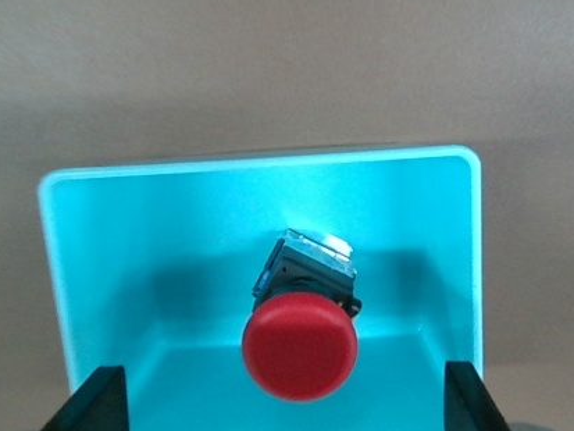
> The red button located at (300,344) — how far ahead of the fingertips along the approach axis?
0.8 cm.
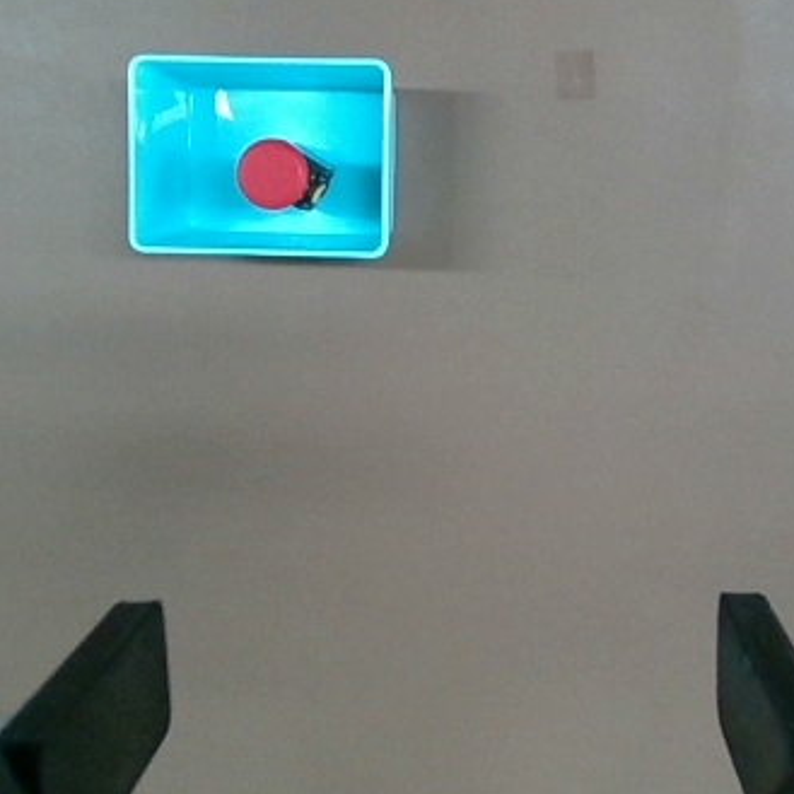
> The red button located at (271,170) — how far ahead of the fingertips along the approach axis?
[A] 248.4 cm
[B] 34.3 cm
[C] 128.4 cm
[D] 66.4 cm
B
